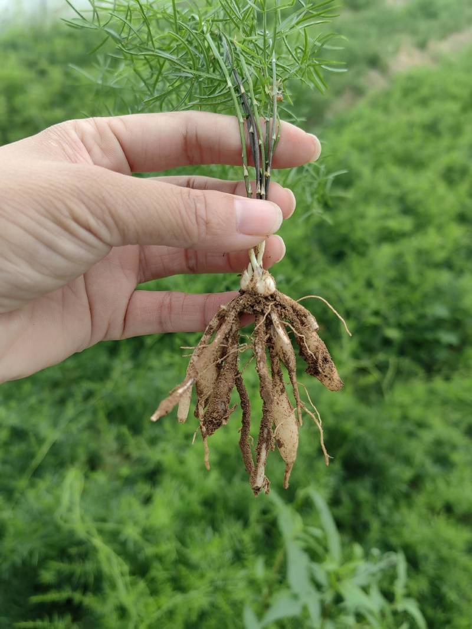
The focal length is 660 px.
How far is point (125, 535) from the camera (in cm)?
28.9
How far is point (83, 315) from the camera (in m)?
0.26
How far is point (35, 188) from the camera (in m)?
0.20
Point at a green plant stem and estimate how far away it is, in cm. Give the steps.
Position in the image: (236, 109)
Opposite edges: (209, 33), (252, 195)
Span in the image = sqrt((252 - 209)**2 + (195 - 33)**2) = 168 px
Actual span ~ 5.7 cm
Distance from the camera = focal length * actual span / span in the image = 660 * 5.7 / 168 = 22.4 cm
